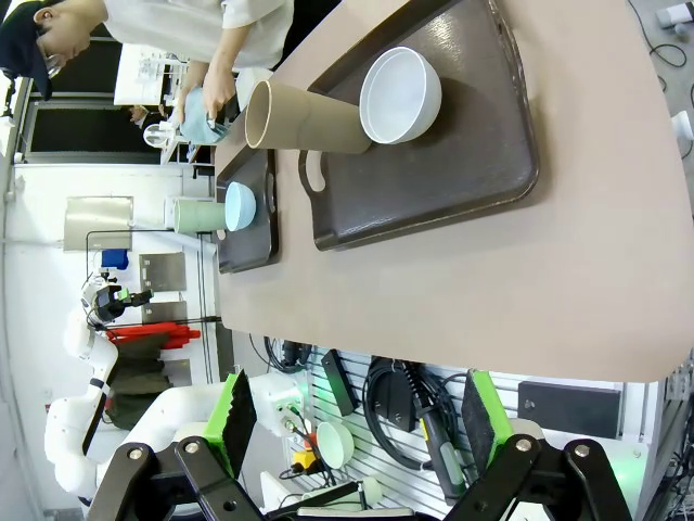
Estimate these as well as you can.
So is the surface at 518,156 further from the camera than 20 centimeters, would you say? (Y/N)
Y
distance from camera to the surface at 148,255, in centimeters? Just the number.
370.6
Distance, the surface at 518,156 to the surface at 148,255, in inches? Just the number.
158.8
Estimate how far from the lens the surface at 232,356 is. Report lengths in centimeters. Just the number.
400.1
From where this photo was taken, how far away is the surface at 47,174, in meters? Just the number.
2.968
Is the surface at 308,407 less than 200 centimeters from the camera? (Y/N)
Y
